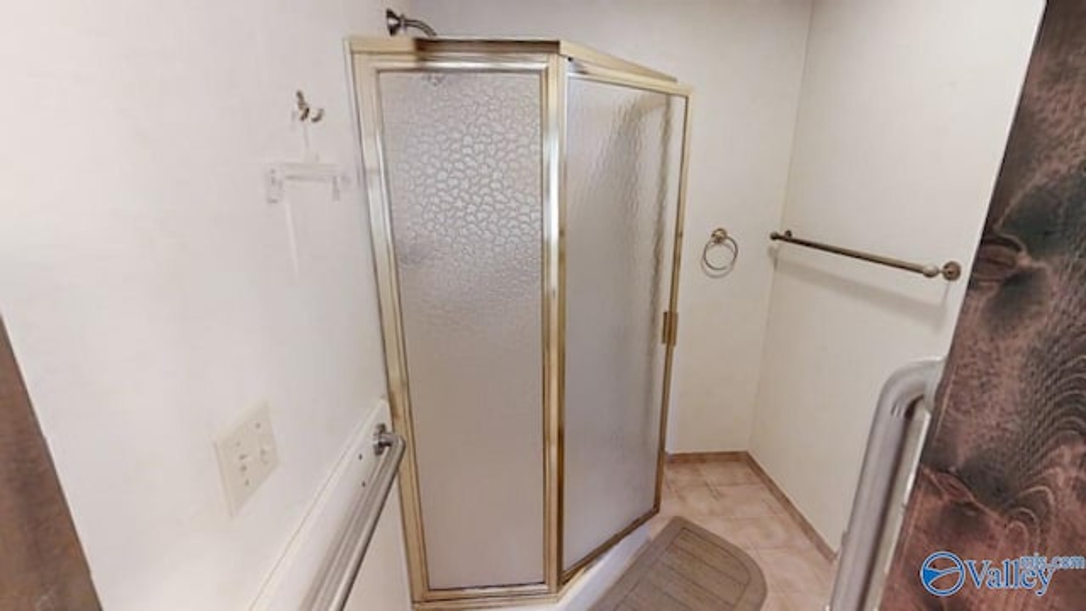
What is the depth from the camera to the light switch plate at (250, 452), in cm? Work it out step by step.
Opposite edges: (265, 402), (230, 514)
Real span parallel to the image plane ≈ 16.6 cm
Span in pixels = √((265 - 230)² + (514 - 402)²) = 117 px
Focal length ≈ 460 px
Distance = focal length · real span / span in pixels = 460 · 16.6 / 117 = 65.3 cm
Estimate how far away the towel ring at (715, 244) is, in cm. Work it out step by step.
Opposite edges: (719, 227), (719, 278)
Real span parallel to the image plane ≈ 24.2 cm
Span in pixels = 278 - 227 = 51 px
Distance = focal length · real span / span in pixels = 460 · 24.2 / 51 = 218.3 cm
